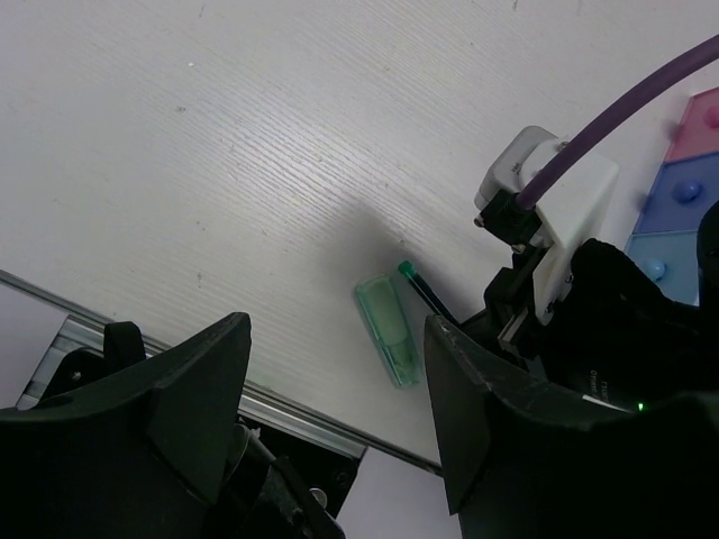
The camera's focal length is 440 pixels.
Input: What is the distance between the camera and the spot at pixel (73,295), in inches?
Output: approx. 10.2 in
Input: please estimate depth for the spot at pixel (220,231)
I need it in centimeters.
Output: approx. 28.2 cm
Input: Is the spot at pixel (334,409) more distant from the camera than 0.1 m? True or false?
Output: true
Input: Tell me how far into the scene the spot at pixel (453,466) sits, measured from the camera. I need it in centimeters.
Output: approx. 10.5 cm
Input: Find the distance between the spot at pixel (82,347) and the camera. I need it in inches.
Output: approx. 10.1 in
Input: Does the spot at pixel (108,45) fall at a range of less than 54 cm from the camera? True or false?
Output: true
